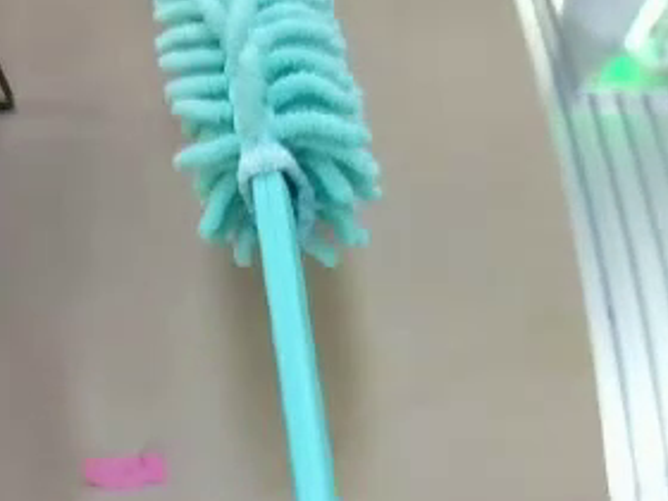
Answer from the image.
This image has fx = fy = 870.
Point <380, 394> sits 0.523 meters from the camera.
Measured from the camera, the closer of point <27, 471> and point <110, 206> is point <27, 471>.
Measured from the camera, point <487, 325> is 0.548 meters away.
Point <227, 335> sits 0.537 meters from the camera.
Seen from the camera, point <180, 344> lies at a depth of 0.532 meters.
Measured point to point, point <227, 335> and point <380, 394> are 0.102 meters apart.
